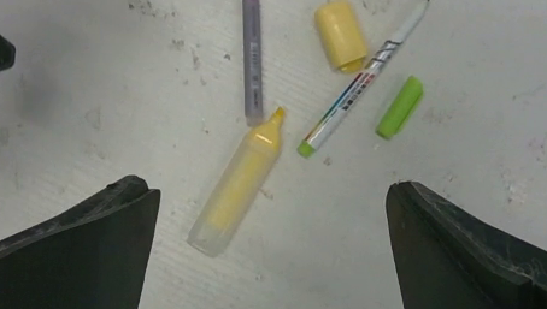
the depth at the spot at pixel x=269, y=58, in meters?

That's 0.340 m.

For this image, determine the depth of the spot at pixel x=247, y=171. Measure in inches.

The spot at pixel x=247, y=171 sits about 13.0 in away.

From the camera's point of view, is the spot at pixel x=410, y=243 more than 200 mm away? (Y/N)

N

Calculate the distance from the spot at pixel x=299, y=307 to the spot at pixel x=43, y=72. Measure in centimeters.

Approximately 22.6 cm.

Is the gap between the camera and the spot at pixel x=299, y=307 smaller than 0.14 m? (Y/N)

N

